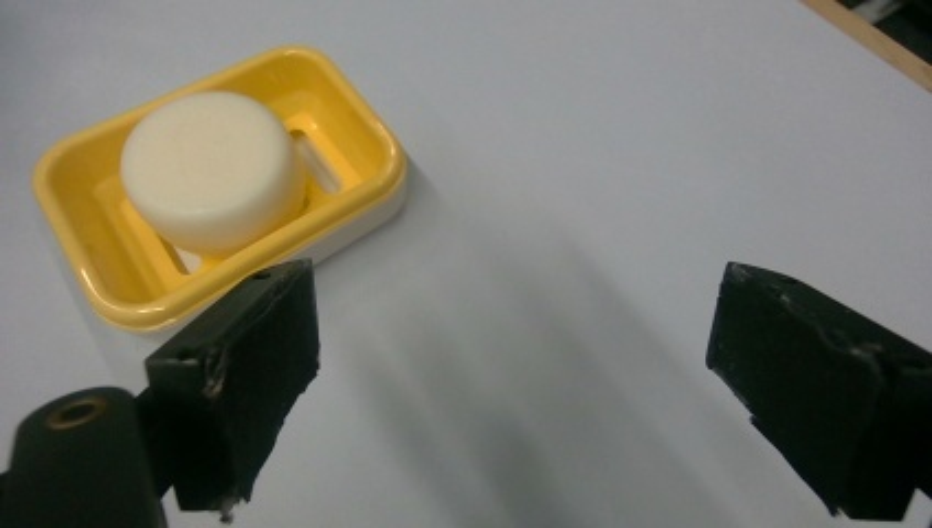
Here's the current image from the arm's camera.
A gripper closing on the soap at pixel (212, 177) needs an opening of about 6 cm.
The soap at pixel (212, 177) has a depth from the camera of 18 cm.
